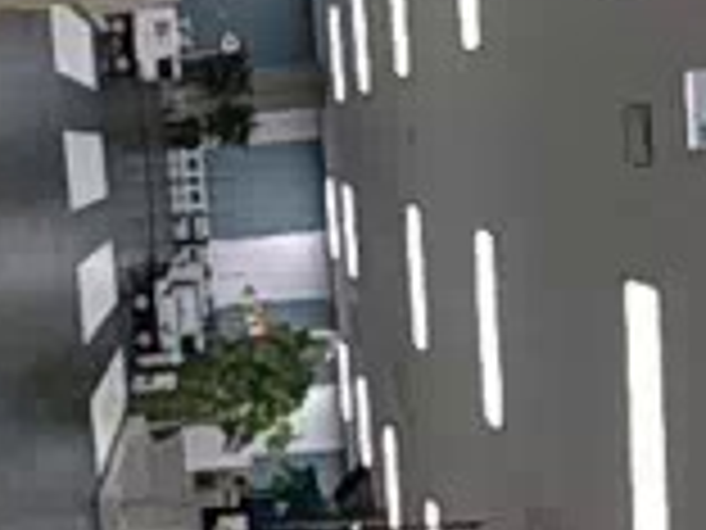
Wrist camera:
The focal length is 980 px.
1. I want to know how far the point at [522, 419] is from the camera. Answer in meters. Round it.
Somewhere near 6.25 m.
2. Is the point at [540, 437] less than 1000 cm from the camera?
Yep
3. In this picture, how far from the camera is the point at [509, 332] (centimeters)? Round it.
Roughly 637 cm from the viewpoint.
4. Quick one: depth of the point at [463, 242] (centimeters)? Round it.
Depth: 731 cm.
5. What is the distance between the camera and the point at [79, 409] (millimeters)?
Approximately 6097 mm.
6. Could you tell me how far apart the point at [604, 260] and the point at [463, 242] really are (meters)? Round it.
Close to 2.62 m.
